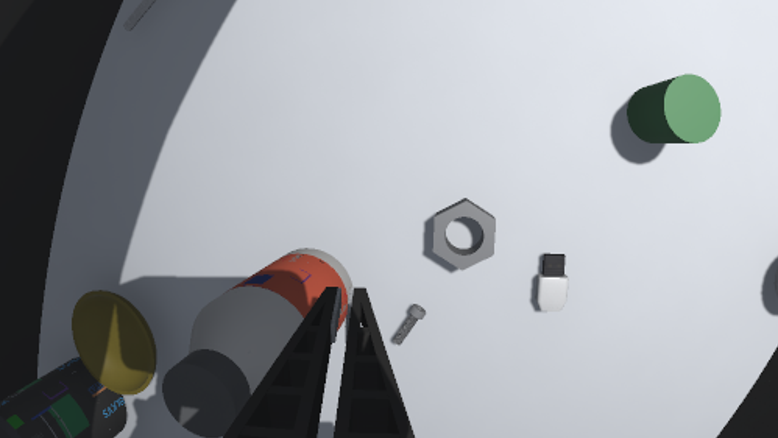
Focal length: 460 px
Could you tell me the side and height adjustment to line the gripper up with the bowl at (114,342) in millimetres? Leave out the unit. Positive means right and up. (-193, -118)
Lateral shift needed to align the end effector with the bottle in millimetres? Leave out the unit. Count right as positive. -40
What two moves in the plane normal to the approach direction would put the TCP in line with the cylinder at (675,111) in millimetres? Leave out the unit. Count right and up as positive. (145, 56)
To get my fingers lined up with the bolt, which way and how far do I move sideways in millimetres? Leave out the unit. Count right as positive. 26
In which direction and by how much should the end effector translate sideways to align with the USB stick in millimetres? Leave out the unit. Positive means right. 104
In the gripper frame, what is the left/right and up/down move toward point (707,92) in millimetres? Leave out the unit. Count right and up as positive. (163, 67)
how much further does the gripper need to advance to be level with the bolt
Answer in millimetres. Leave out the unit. 104
